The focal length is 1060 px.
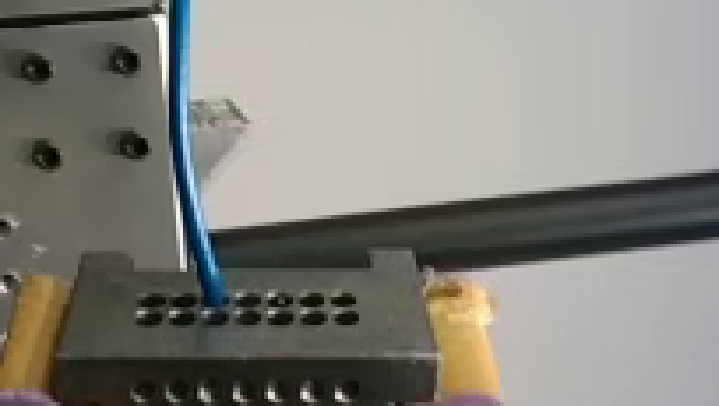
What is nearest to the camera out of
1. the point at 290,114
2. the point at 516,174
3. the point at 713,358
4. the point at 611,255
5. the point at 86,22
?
the point at 86,22

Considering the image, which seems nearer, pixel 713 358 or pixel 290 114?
pixel 290 114

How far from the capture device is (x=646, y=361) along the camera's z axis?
52.7 cm

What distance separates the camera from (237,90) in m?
0.403

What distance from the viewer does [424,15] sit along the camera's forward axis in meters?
0.409

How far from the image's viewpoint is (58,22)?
346 mm

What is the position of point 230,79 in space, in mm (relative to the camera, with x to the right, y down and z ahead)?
(-49, -47, 400)

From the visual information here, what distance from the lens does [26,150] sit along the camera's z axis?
0.352 meters

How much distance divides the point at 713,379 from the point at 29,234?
1.131 feet

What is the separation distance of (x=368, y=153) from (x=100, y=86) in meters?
0.118

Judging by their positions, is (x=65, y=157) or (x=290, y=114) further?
(x=290, y=114)

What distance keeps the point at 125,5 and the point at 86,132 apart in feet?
0.149

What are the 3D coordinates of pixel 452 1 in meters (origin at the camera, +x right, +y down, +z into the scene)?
(0.035, -0.077, 0.410)

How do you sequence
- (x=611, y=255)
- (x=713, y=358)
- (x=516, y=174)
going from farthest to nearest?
(x=713, y=358) > (x=611, y=255) > (x=516, y=174)

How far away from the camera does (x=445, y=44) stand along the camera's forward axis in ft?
1.362

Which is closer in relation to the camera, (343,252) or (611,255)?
(343,252)

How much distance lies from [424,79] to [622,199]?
0.342 feet

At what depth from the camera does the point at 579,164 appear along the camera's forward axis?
455 millimetres

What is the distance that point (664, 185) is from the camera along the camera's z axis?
18.41 inches

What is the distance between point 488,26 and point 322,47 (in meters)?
0.066

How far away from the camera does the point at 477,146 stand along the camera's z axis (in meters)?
0.438

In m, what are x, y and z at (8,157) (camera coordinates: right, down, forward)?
(-0.119, -0.015, 0.351)

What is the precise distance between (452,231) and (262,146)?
87mm
